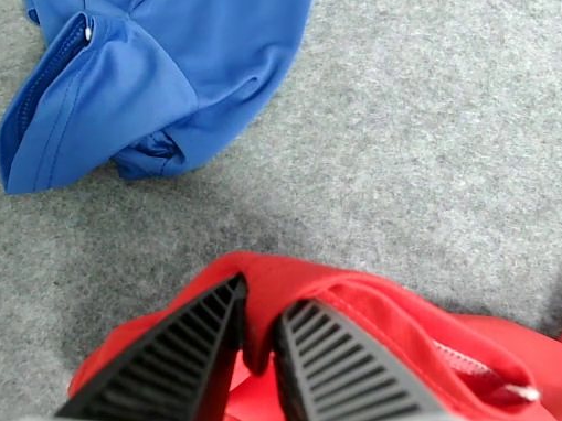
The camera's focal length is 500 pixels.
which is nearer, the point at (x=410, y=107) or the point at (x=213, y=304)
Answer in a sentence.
When the point at (x=410, y=107) and the point at (x=213, y=304) are compared by distance to the camera, the closer is the point at (x=213, y=304).
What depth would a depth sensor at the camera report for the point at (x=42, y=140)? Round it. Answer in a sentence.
The point at (x=42, y=140) lies at roughly 24 centimeters from the camera.
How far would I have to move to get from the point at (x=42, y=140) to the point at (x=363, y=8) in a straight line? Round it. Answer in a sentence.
The point at (x=42, y=140) and the point at (x=363, y=8) sit about 21 centimeters from each other.
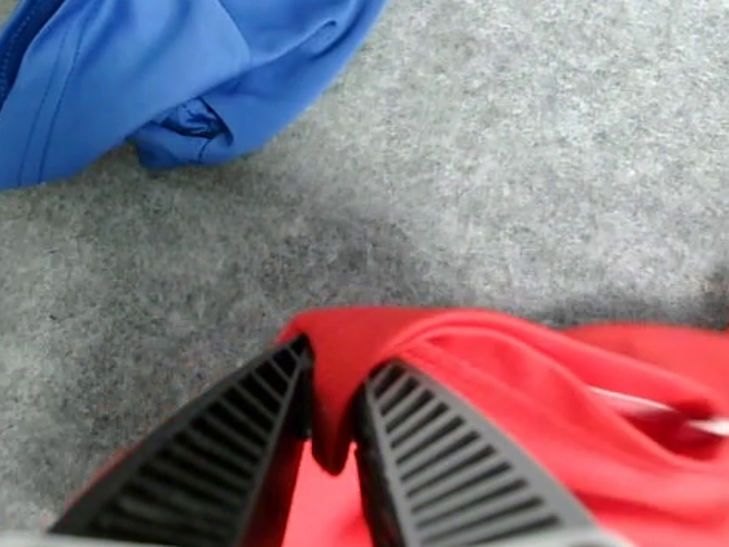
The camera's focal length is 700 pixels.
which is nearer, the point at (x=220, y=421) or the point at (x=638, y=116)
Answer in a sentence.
When the point at (x=220, y=421) and the point at (x=638, y=116) are compared by distance to the camera, the closer is the point at (x=220, y=421).
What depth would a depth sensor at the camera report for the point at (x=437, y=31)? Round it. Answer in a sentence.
The point at (x=437, y=31) lies at roughly 28 centimeters from the camera.
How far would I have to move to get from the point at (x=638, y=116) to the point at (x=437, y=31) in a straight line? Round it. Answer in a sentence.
The point at (x=638, y=116) and the point at (x=437, y=31) sit about 9 centimeters from each other.
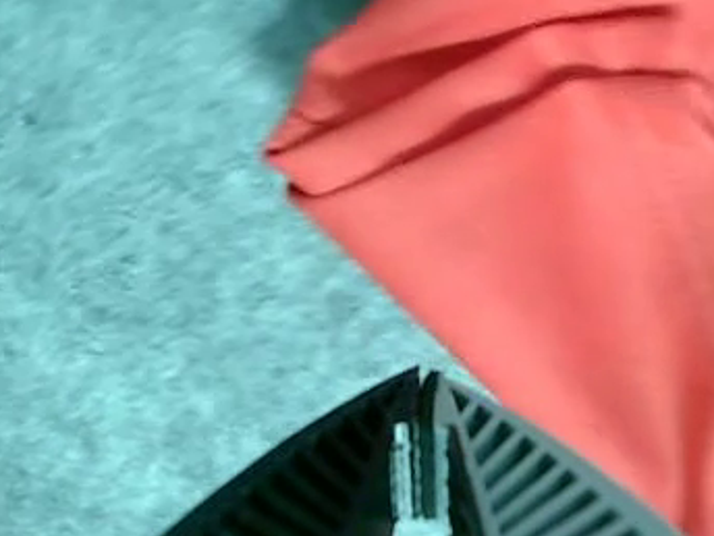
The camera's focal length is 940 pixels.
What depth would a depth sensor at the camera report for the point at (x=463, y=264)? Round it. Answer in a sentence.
The point at (x=463, y=264) lies at roughly 18 centimeters from the camera.
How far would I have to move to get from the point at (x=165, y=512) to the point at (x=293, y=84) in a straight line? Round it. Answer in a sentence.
The point at (x=165, y=512) and the point at (x=293, y=84) sit about 10 centimeters from each other.
